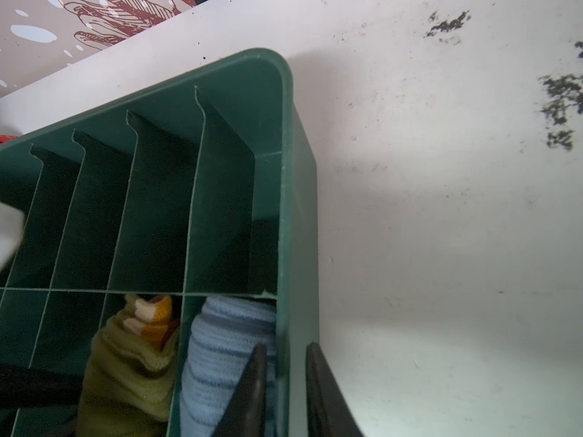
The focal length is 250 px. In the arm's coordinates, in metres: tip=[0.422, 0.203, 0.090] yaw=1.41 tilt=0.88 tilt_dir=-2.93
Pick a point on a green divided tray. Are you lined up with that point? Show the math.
Green divided tray: pixel (164, 188)
Where the gripper would land if lowered vertically: (282, 354)
Error right in the image: about -0.111 m
Error up in the image: about 0.097 m
Image right, in the arm's axes = (cos(yaw), sin(yaw)) = (cos(1.41), sin(1.41)) = (0.160, 0.987)
Image up, in the arm's axes = (-sin(yaw), cos(yaw)) = (-0.987, 0.160)
Move = error right * image right + error up * image up = -0.111 * (0.160, 0.987) + 0.097 * (-0.987, 0.160) = (-0.113, -0.094) m
Goal = tip + move = (0.422, 0.203) + (-0.113, -0.094) = (0.309, 0.109) m
Length of the move = sqrt((-0.113)^2 + (-0.094)^2) = 0.147 m
Lined up (within 0.02 m)? 0.147 >= 0.02, so no
